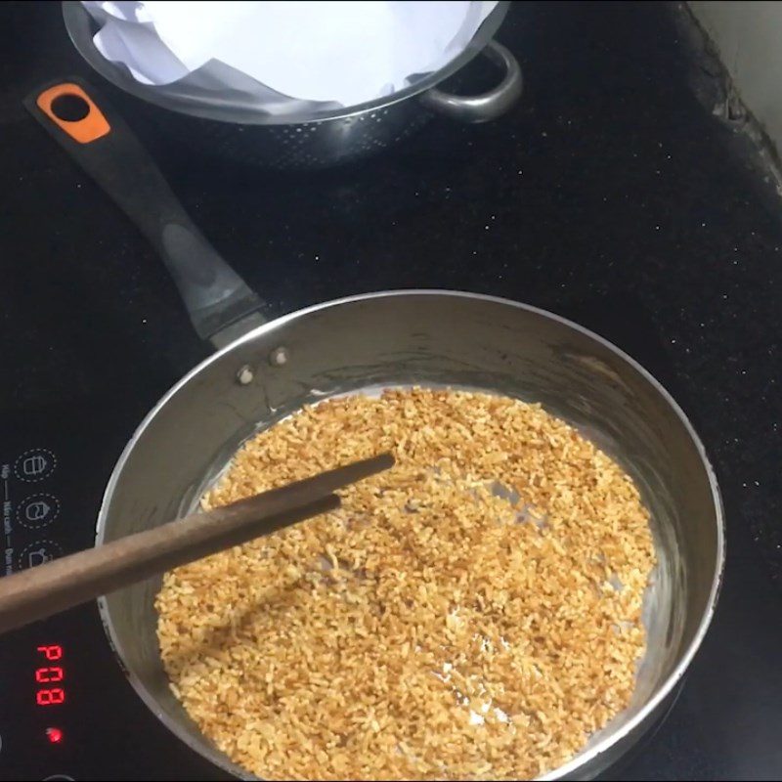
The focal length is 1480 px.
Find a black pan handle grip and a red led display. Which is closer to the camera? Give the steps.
Black pan handle grip: pixel (144, 200), depth ≈ 66.0 cm
Red led display: pixel (50, 678), depth ≈ 56.5 cm
Compare the depths: 56.5 < 66.0
Closer: red led display
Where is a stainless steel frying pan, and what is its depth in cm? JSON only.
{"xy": [373, 364], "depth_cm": 68.4}
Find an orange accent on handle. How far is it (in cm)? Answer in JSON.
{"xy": [79, 125], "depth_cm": 68.2}
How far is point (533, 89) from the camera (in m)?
0.735
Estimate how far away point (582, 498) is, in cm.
64.3
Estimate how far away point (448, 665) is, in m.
0.597
